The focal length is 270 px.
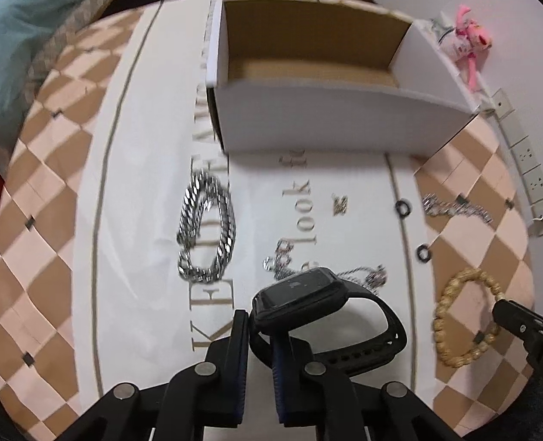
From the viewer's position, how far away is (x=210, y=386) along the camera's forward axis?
6.4cm

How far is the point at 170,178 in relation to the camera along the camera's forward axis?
6.98 inches

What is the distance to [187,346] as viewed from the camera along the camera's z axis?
0.144 metres

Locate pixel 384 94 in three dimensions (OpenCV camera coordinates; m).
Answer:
(0.066, -0.075, 0.132)

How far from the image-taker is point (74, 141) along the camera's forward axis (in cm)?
18.4

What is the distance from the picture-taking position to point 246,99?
0.448ft

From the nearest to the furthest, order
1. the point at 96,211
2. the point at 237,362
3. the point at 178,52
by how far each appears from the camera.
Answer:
1. the point at 237,362
2. the point at 96,211
3. the point at 178,52

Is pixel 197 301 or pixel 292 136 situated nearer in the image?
pixel 197 301

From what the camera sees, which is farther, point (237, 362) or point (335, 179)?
point (335, 179)

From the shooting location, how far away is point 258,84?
0.412 feet

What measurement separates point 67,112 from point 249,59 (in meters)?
0.190

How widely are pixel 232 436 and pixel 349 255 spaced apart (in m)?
0.144

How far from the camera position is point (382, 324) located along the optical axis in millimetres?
156

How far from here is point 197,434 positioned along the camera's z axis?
0.046m

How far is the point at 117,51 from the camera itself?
8.87 inches

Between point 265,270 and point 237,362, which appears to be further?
point 265,270

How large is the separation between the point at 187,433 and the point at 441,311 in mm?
188

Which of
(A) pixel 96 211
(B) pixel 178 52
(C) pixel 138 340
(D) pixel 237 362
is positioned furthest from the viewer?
(B) pixel 178 52

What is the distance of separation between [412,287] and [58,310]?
26.1 centimetres

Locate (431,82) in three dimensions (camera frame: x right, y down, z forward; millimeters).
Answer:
(136, -121, 173)

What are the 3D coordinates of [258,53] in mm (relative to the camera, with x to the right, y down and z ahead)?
(-10, -160, 216)

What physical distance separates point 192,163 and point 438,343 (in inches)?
8.86

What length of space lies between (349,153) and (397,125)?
0.148ft
